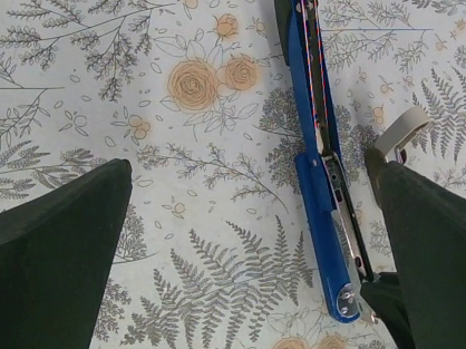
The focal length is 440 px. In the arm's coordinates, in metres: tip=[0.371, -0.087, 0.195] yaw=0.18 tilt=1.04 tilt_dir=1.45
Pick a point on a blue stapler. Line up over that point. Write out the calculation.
Blue stapler: at (341, 253)
Where the gripper would land: (145, 160)
Gap right in the picture ≈ 0.158 m
Gap up in the picture ≈ -0.077 m
Picture right, in the arm's axes = (cos(yaw), sin(yaw)) = (cos(0.18), sin(0.18)) = (0.984, 0.179)
Picture up, in the arm's axes = (-sin(yaw), cos(yaw)) = (-0.179, 0.984)
Move = gap right · picture right + gap up · picture up = 0.158 · (0.984, 0.179) + (-0.077) · (-0.179, 0.984) = (0.169, -0.047) m
New position = tip + move = (0.371, -0.087) + (0.169, -0.047) = (0.540, -0.134) m
Length of the move = √(0.169² + (-0.047)²) = 0.175 m
Lined up before moving (within 0.02 m)? 0.175 ≥ 0.02, so no
